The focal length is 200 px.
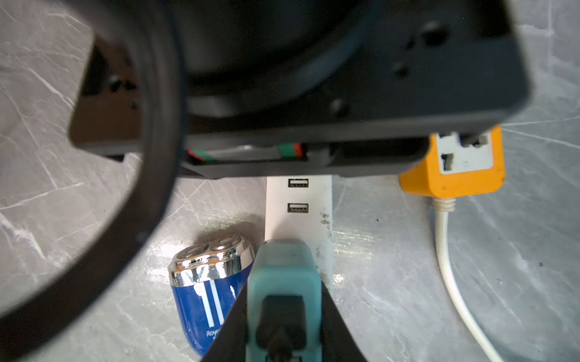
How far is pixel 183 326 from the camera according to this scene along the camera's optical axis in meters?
0.134

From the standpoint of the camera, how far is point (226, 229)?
0.520 ft

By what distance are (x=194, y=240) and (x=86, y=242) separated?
3.29 inches

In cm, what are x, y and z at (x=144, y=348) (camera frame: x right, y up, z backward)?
(-11.0, -12.7, -16.1)

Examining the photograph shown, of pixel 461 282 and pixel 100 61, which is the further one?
pixel 461 282

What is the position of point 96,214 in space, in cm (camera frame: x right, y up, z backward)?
(-14.5, -2.8, -15.8)

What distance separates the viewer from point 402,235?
0.159m

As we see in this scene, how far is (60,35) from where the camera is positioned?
0.155 metres

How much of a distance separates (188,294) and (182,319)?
0.020 m

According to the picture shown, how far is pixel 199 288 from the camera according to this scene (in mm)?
126

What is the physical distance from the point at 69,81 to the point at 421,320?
325mm

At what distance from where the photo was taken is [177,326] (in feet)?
0.526

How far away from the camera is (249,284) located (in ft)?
0.249

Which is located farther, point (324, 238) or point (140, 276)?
point (140, 276)

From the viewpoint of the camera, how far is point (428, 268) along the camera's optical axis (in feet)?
0.523

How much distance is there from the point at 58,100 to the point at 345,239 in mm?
243

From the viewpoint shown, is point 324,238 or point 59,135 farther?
point 59,135

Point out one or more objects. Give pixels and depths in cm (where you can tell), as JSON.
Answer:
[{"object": "marble table", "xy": [392, 282], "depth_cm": 16.0}, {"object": "teal plug", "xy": [282, 263]}, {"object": "white power strip", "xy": [298, 201], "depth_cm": 12.4}, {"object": "blue electric shaver", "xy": [204, 291], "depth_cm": 12.5}]
